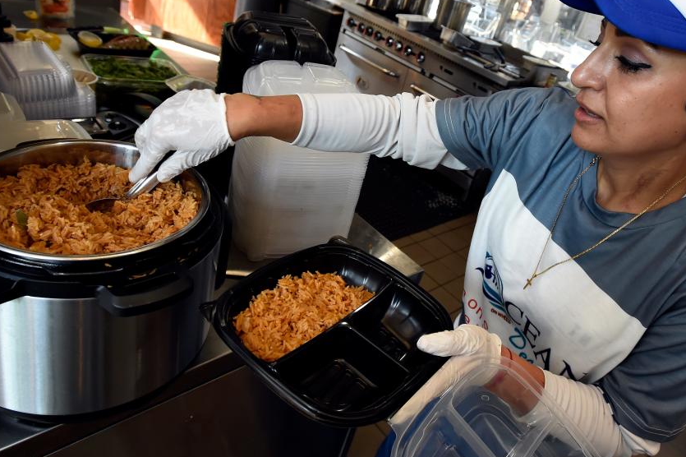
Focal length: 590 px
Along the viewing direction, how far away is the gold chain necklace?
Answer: Approximately 0.623 meters.
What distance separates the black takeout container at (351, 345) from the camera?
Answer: Approximately 0.589 meters.
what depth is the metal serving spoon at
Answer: Approximately 0.592 meters.
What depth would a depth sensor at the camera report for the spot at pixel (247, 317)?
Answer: Approximately 0.557 meters.
